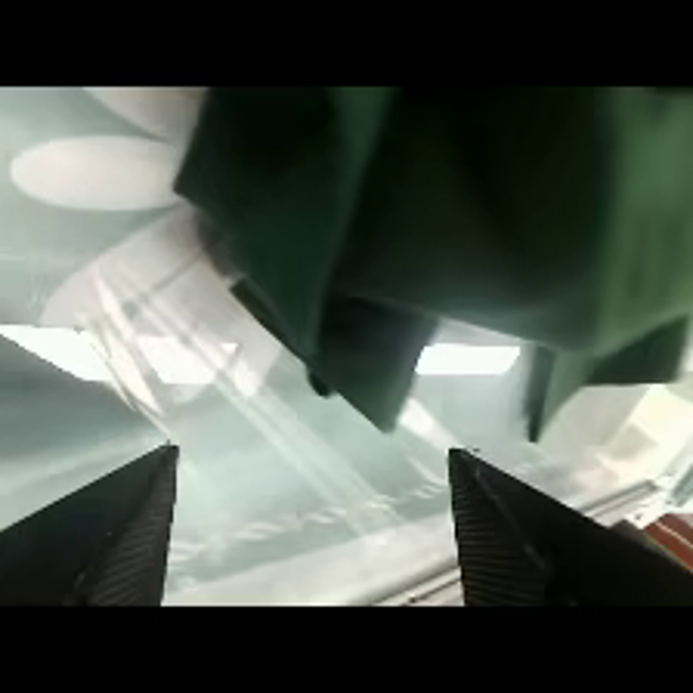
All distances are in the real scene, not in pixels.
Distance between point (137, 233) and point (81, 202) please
About 1.4 centimeters.
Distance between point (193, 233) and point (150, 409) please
About 4.7 centimeters.
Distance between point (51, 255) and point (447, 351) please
About 16.5 centimeters.
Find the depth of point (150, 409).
About 17.7 centimeters.
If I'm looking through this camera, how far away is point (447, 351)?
About 26.8 centimeters.
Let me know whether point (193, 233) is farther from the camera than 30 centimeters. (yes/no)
No.
